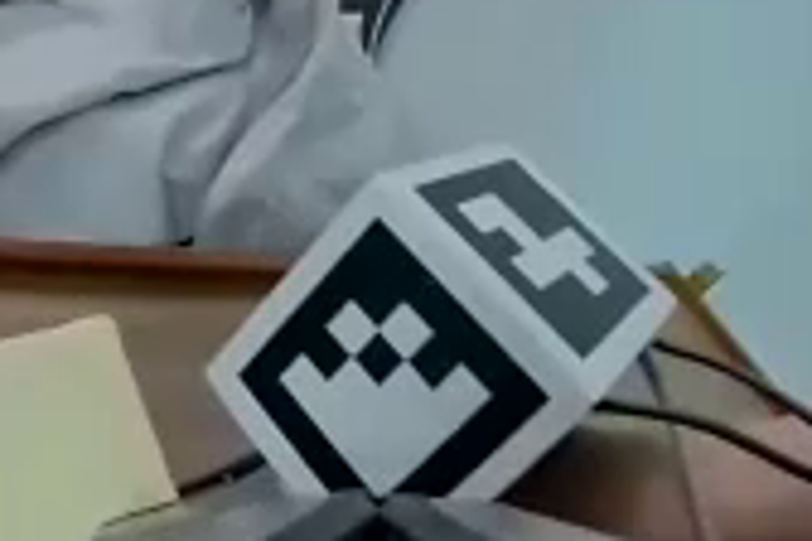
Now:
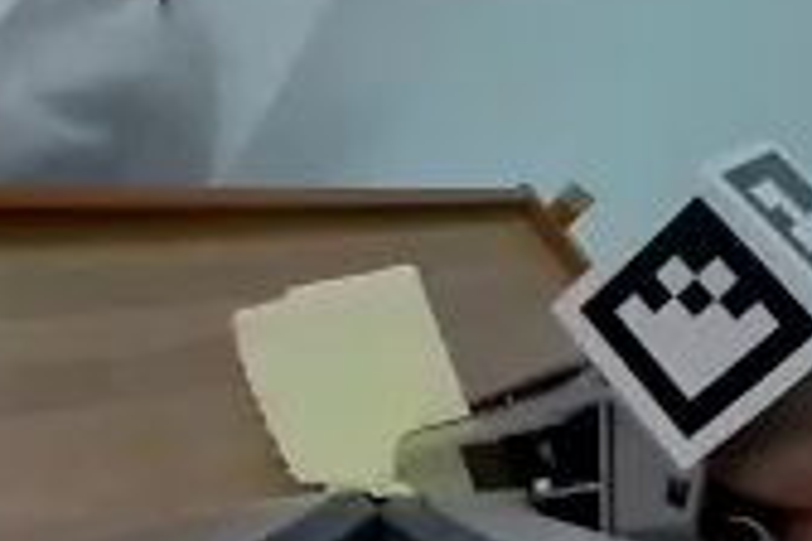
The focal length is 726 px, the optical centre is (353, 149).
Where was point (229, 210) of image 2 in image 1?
hidden
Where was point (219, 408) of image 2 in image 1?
hidden
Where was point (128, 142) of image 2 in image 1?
hidden
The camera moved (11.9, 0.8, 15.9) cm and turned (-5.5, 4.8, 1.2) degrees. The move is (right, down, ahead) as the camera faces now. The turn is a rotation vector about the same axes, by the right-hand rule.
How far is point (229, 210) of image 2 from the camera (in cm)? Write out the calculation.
Match in image 1: hidden, so can't triangulate
Estimated depth ≈ 36.1 cm
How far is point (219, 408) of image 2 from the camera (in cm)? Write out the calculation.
Match in image 1: hidden, so can't triangulate
Estimated depth ≈ 28.6 cm
